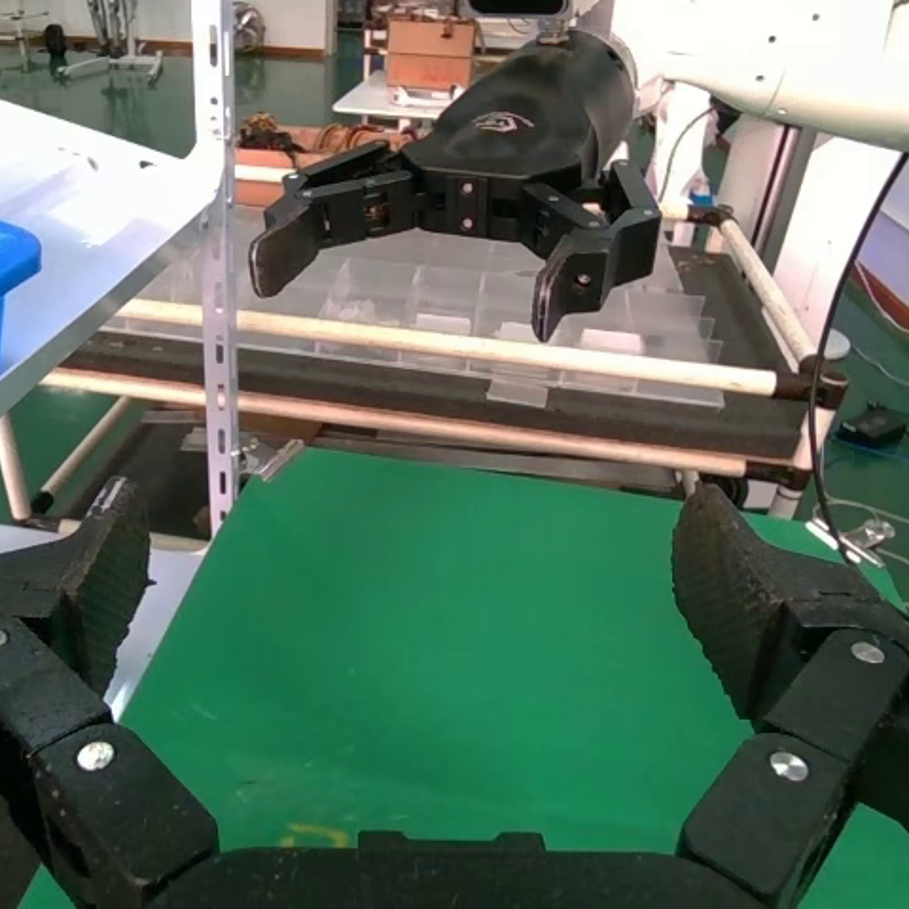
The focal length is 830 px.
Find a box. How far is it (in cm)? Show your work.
Position in the image: (427, 46)
Endpoints: (389, 53), (472, 56)
Apparent span = √((472 − 389)² + (56 − 53)²) = 83 px
Real span ≈ 29.1 cm
Distance = focal length × real span ÷ apparent span = 830 × 29.1 ÷ 83 = 291.0 cm
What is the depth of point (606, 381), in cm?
101.2
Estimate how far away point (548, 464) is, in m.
1.050
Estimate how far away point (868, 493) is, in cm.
233.5
